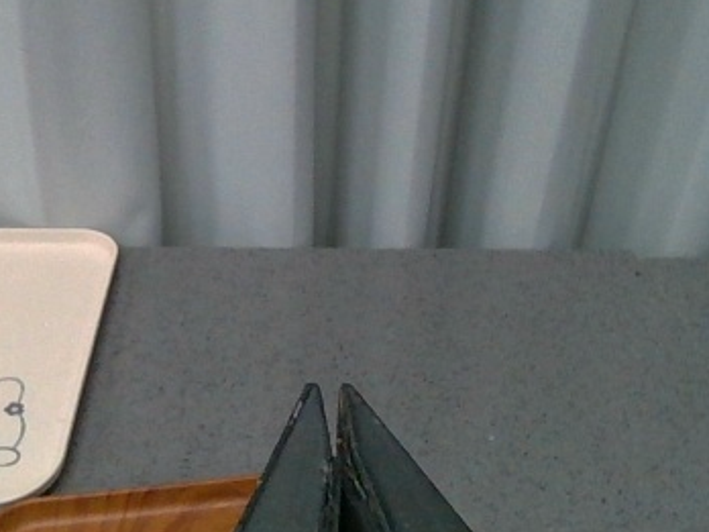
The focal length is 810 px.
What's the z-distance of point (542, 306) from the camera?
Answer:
23.8 inches
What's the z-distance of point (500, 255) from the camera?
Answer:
26.0 inches
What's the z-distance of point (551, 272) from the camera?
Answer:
25.5 inches
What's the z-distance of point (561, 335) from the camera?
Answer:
22.8 inches
